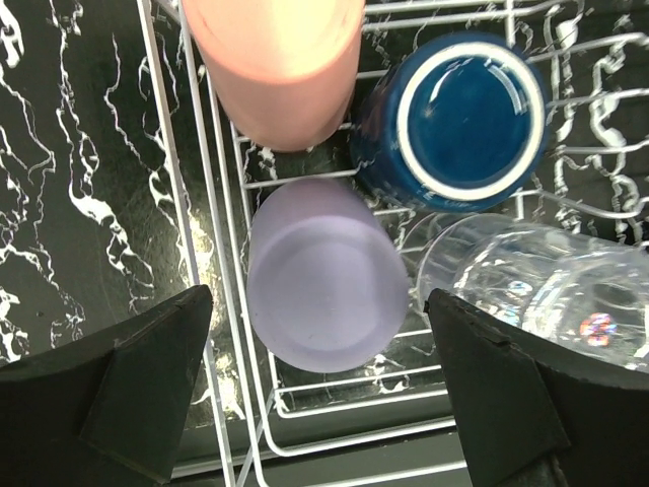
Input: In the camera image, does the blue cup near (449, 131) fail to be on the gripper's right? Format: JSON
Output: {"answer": "no"}
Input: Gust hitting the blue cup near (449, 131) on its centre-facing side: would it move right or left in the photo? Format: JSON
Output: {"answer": "right"}
